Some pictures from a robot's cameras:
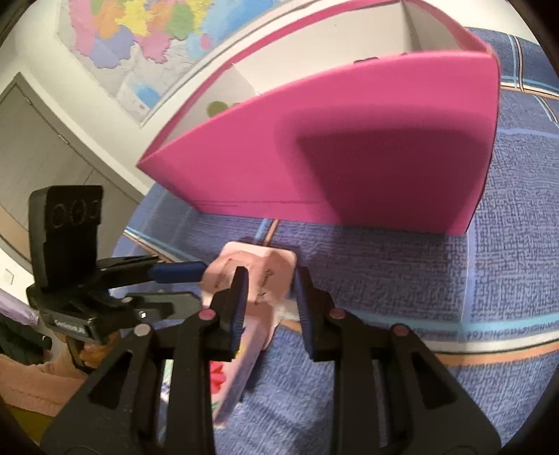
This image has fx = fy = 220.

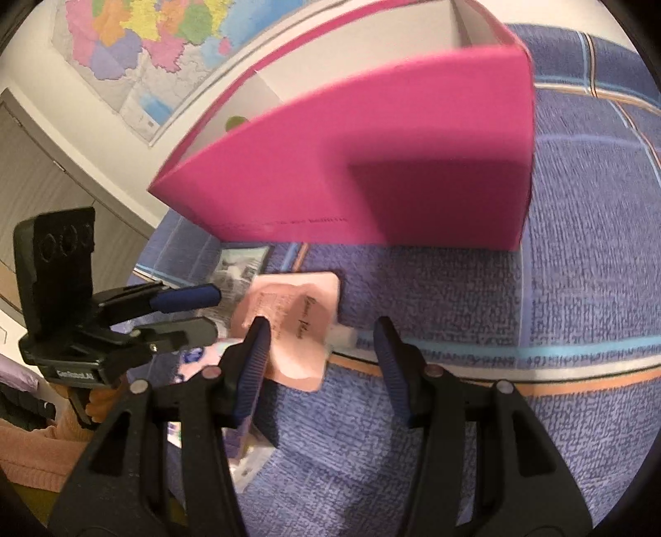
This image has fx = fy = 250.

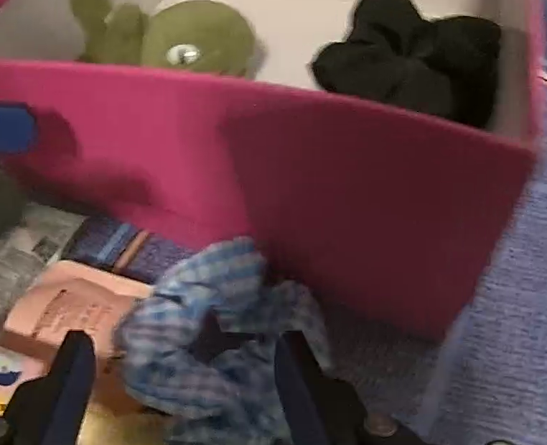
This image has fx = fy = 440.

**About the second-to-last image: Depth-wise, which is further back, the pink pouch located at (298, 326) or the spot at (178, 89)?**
the spot at (178, 89)

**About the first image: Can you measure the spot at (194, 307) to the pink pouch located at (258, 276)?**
4.7 cm

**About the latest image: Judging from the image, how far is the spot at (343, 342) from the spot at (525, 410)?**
8.0 cm

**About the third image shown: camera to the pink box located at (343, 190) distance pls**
11.7 cm

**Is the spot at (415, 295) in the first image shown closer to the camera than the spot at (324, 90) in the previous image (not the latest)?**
no

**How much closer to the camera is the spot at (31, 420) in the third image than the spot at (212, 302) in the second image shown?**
11.3 cm

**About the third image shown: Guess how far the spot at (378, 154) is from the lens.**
9.9 cm

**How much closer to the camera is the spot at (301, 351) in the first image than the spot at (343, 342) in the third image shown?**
5.7 cm

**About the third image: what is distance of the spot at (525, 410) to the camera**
13.7 cm

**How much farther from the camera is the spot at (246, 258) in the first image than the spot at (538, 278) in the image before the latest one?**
6.2 cm

